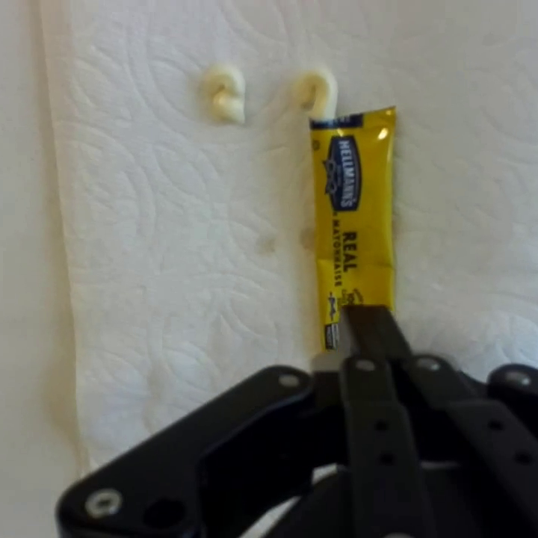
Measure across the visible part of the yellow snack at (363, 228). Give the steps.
Real size ≈ 2.7 cm
Opposite edges: (314, 230), (392, 227)
Size in pixels = √((392 − 314)² + (230 − 227)²) = 78 px
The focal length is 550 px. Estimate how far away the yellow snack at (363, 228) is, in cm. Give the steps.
Depth = focal length × real size / size in pixels = 550 × 2.7 / 78 = 19.0 cm
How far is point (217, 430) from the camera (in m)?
0.103
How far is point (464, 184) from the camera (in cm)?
18.3
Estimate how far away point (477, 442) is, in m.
0.093
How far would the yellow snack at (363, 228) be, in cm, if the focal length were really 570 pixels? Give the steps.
Depth = focal length × real size / size in pixels = 570 × 2.7 / 78 = 19.7 cm
